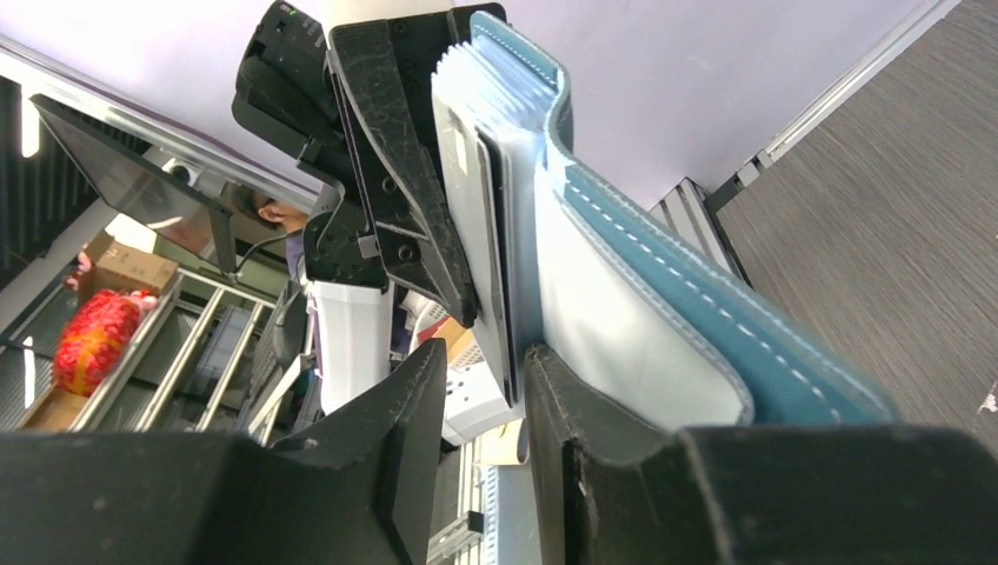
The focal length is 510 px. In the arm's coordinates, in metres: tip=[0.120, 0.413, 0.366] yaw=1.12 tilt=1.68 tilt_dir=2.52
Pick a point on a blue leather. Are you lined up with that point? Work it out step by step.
Blue leather: pixel (809, 391)
Where the gripper would land if lowered vertically: (492, 355)
Offset right in the image ≈ 0.070 m
Offset up in the image ≈ -0.060 m
Image right, in the arm's axes = (cos(yaw), sin(yaw)) = (cos(1.12), sin(1.12)) = (0.436, 0.900)
Image up, in the arm's axes = (-sin(yaw), cos(yaw)) = (-0.900, 0.436)
Move = offset right * image right + offset up * image up = 0.070 * (0.436, 0.900) + (-0.060) * (-0.900, 0.436) = (0.085, 0.037) m
Target = tip + move = (0.120, 0.413) + (0.085, 0.037) = (0.205, 0.450) m
Length of the move = sqrt(0.085^2 + 0.037^2) = 0.093 m
Lined up (within 0.02 m)? 0.093 >= 0.02, so no
